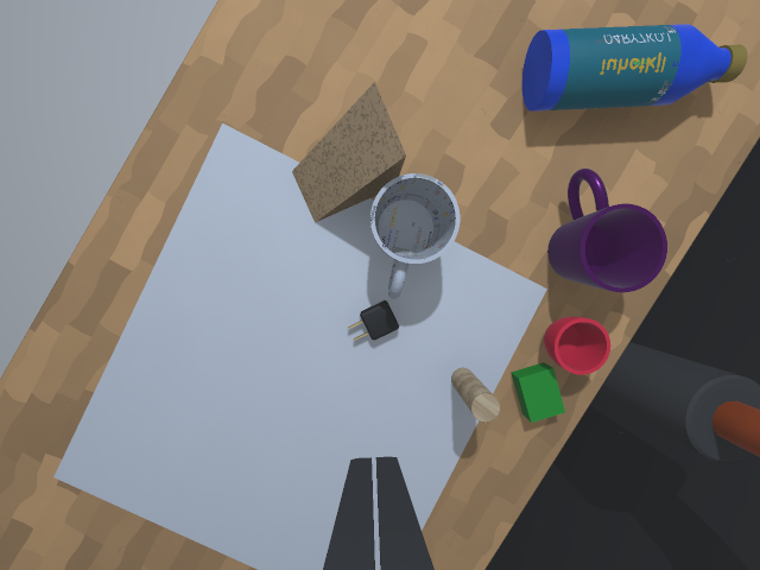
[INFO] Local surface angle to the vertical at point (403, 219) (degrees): 90
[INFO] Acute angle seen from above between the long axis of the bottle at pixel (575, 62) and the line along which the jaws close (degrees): 1
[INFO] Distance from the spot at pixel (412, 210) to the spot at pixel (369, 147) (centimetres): 10.4
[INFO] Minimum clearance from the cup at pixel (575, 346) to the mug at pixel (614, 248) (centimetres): 2.9
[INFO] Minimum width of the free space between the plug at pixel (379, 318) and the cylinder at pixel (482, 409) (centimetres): 7.3
